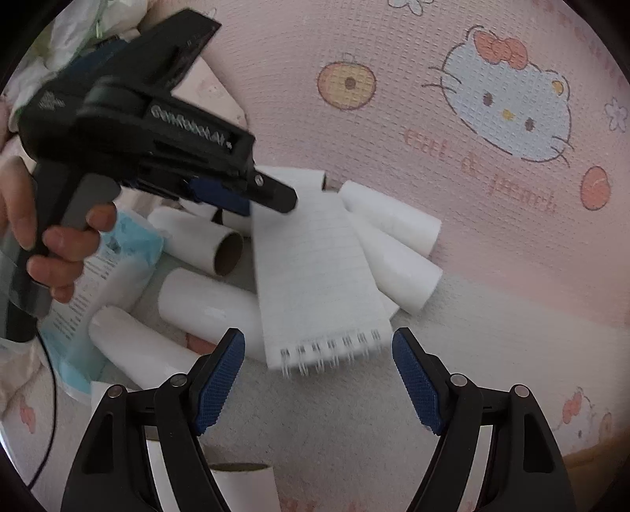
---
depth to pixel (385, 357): 14.7 centimeters
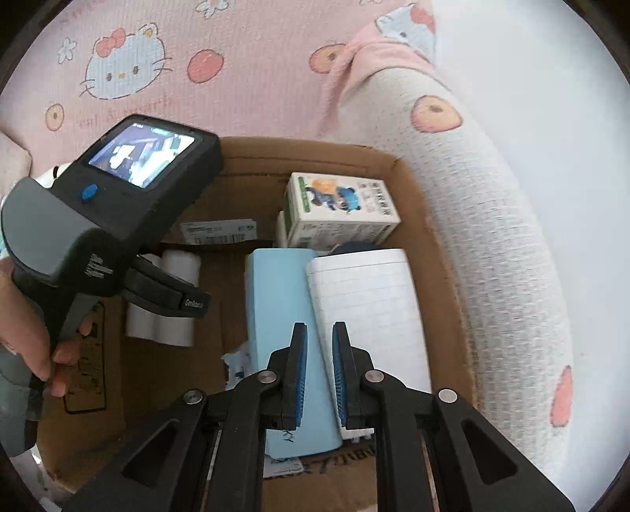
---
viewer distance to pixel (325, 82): 32.8 centimeters
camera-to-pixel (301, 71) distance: 31.4 centimeters
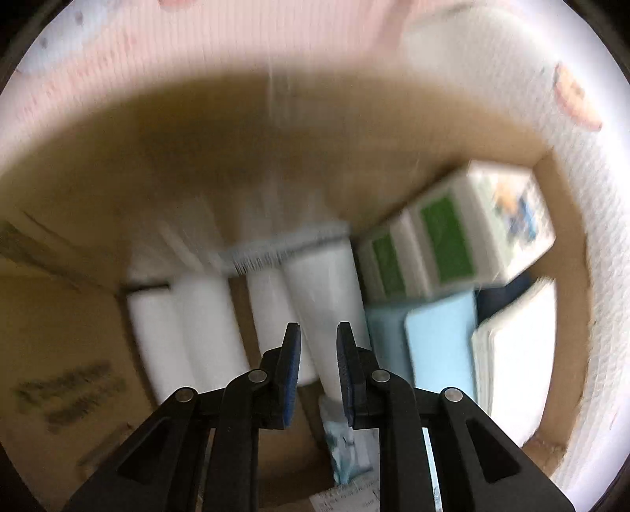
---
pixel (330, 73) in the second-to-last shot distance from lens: 31.3 centimeters
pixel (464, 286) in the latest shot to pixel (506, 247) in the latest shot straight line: 3.6 centimeters
